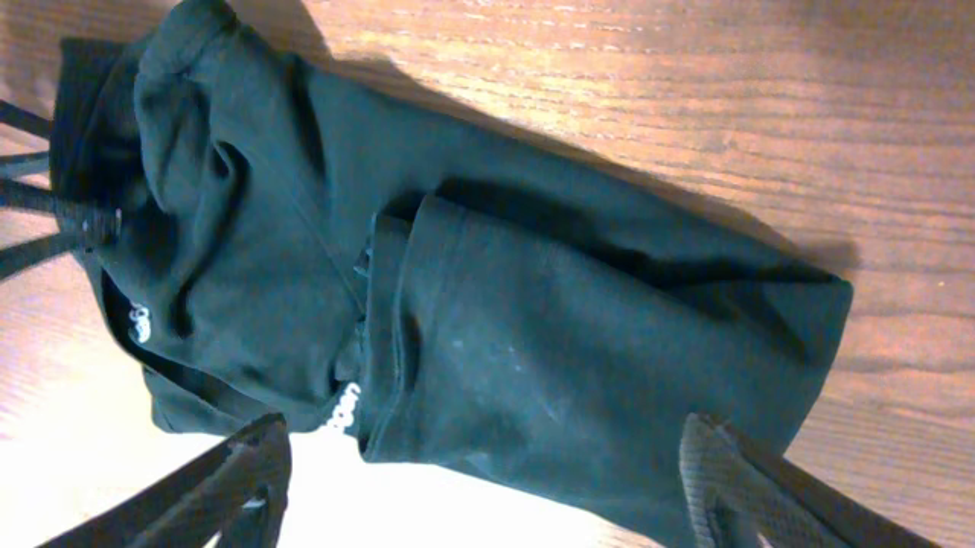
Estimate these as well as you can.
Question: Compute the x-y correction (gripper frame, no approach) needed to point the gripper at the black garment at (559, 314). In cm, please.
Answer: right by 3.1 centimeters, down by 2.9 centimeters

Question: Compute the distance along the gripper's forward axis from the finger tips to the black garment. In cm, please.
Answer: 10.6 centimeters

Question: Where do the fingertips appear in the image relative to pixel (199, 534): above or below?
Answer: above

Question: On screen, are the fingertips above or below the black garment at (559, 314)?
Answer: below

